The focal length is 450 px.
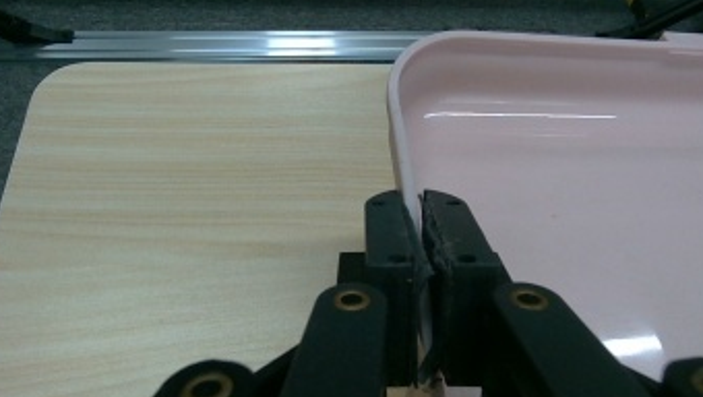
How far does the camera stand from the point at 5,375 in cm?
18.2

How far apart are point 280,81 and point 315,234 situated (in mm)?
95

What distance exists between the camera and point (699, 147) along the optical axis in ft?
0.63

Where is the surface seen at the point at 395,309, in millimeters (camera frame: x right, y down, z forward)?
(8, 20, 79)

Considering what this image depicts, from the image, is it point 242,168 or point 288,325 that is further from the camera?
point 242,168

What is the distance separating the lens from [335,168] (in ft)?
0.77

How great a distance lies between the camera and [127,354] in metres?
0.19

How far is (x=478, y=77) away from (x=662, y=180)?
9.3 cm

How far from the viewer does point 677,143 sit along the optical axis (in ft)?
0.62

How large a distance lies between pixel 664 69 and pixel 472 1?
1.19 metres

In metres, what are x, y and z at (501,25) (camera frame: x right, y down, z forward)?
(0.410, -0.472, 1.200)

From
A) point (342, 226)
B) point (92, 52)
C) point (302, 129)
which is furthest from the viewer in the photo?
point (92, 52)

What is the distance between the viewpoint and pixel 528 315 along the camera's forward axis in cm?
6.5

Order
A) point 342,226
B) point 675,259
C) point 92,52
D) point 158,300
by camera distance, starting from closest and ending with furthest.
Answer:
1. point 675,259
2. point 158,300
3. point 342,226
4. point 92,52

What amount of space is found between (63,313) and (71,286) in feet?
0.04

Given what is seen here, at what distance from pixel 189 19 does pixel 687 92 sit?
1.14m

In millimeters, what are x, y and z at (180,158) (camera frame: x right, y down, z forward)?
(-85, -20, 230)

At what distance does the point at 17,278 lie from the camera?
7.84 inches

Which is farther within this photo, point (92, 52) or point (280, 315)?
point (92, 52)

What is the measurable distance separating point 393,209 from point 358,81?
175mm

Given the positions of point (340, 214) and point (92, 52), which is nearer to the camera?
point (340, 214)

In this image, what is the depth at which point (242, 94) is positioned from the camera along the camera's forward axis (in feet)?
0.82

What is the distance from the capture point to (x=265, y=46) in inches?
41.71
